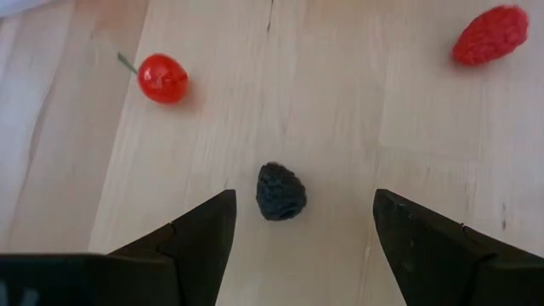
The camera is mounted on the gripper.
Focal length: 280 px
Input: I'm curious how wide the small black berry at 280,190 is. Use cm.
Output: around 2.2 cm
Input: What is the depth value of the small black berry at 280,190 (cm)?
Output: around 12.1 cm
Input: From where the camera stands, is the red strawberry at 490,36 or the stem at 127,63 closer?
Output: the red strawberry
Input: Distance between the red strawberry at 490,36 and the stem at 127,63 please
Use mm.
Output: around 186 mm
